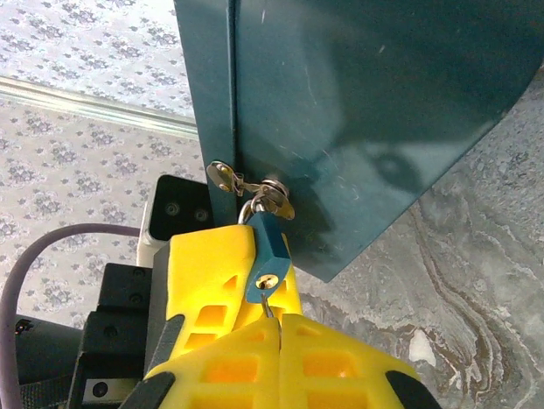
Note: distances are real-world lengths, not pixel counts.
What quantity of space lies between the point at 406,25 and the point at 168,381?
78mm

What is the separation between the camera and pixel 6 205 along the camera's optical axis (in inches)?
26.99

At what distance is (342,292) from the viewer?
0.941 feet

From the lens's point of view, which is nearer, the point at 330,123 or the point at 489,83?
the point at 489,83

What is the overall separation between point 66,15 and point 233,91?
0.64m

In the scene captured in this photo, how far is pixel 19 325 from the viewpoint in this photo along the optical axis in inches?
7.89

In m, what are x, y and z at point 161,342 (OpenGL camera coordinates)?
(-0.040, -0.050, -0.122)

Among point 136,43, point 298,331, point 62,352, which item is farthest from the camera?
point 136,43

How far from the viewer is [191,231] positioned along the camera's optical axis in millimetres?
206

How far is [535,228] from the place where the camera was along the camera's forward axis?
13.5cm

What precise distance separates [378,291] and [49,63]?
0.76m

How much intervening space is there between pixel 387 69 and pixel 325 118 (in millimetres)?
22

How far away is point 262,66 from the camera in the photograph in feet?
0.28

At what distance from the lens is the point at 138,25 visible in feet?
1.86

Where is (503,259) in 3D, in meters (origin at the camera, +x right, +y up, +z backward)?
(0.101, -0.024, -0.147)

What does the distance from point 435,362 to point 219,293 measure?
127 millimetres

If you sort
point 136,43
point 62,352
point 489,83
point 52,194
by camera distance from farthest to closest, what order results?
point 52,194, point 136,43, point 62,352, point 489,83

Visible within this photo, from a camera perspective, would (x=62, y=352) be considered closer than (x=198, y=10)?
No

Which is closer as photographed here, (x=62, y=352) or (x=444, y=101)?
(x=444, y=101)

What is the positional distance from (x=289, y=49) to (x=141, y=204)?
2.436 feet

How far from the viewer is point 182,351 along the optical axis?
12.7 cm

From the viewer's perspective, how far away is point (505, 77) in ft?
0.20

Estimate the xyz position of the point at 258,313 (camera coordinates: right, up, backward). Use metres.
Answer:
(-0.005, -0.042, -0.131)
